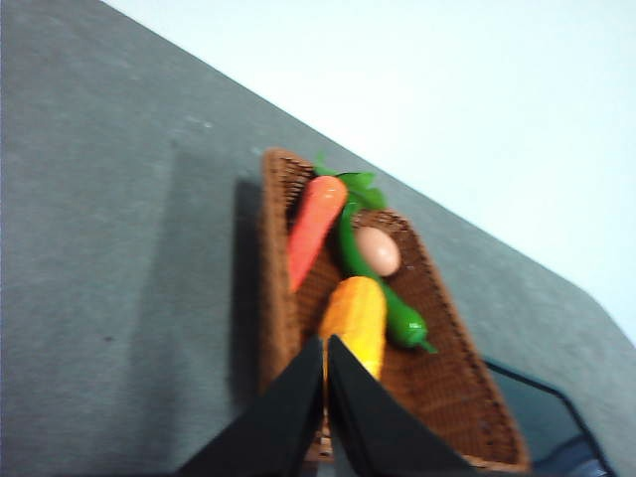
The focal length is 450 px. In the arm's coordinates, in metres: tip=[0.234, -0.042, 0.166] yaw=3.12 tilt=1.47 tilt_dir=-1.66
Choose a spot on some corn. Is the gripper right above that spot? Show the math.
Corn: at (355, 319)
Going straight down, the gripper lands: below the image
Gap right in the image ~ 0.076 m
Gap up in the image ~ 0.154 m
Image right, in the arm's axes = (cos(yaw), sin(yaw)) = (cos(3.12), sin(3.12)) = (-1.000, 0.022)
Image up, in the arm's axes = (-sin(yaw), cos(yaw)) = (-0.022, -1.000)
Move = gap right * image right + gap up * image up = 0.076 * (-1.000, 0.022) + 0.154 * (-0.022, -1.000) = (-0.079, -0.152) m
New position = tip + move = (0.234, -0.042) + (-0.079, -0.152) = (0.155, -0.194) m
Distance to move = sqrt((-0.079)**2 + (-0.152)**2) = 0.171 m
Lined up (within 0.02 m)? 0.171 >= 0.02, so no
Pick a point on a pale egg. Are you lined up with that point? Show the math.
Pale egg: at (377, 250)
Going straight down, the gripper lands: below the image
Gap right in the image ~ 0.115 m
Gap up in the image ~ 0.298 m
Image right, in the arm's axes = (cos(yaw), sin(yaw)) = (cos(3.12), sin(3.12)) = (-1.000, 0.022)
Image up, in the arm's axes = (-sin(yaw), cos(yaw)) = (-0.022, -1.000)
Move = gap right * image right + gap up * image up = 0.115 * (-1.000, 0.022) + 0.298 * (-0.022, -1.000) = (-0.122, -0.295) m
New position = tip + move = (0.234, -0.042) + (-0.122, -0.295) = (0.112, -0.337) m
Distance to move = sqrt((-0.122)**2 + (-0.295)**2) = 0.319 m
Lined up (within 0.02 m)? 0.319 >= 0.02, so no
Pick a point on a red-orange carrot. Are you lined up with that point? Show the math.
Red-orange carrot: at (313, 229)
Going straight down, the gripper lands: below the image
Gap right in the image ~ 0.038 m
Gap up in the image ~ 0.251 m
Image right, in the arm's axes = (cos(yaw), sin(yaw)) = (cos(3.12), sin(3.12)) = (-1.000, 0.022)
Image up, in the arm's axes = (-sin(yaw), cos(yaw)) = (-0.022, -1.000)
Move = gap right * image right + gap up * image up = 0.038 * (-1.000, 0.022) + 0.251 * (-0.022, -1.000) = (-0.044, -0.250) m
New position = tip + move = (0.234, -0.042) + (-0.044, -0.250) = (0.190, -0.292) m
Distance to move = sqrt((-0.044)**2 + (-0.250)**2) = 0.254 m
Lined up (within 0.02 m)? 0.254 >= 0.02, so no
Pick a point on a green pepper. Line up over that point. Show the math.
Green pepper: at (397, 313)
Going straight down, the gripper lands: below the image
Gap right in the image ~ 0.134 m
Gap up in the image ~ 0.221 m
Image right, in the arm's axes = (cos(yaw), sin(yaw)) = (cos(3.12), sin(3.12)) = (-1.000, 0.022)
Image up, in the arm's axes = (-sin(yaw), cos(yaw)) = (-0.022, -1.000)
Move = gap right * image right + gap up * image up = 0.134 * (-1.000, 0.022) + 0.221 * (-0.022, -1.000) = (-0.139, -0.218) m
New position = tip + move = (0.234, -0.042) + (-0.139, -0.218) = (0.095, -0.260) m
Distance to move = sqrt((-0.139)**2 + (-0.218)**2) = 0.259 m
Already lined up (within 0.02 m)? 0.259 >= 0.02, so no
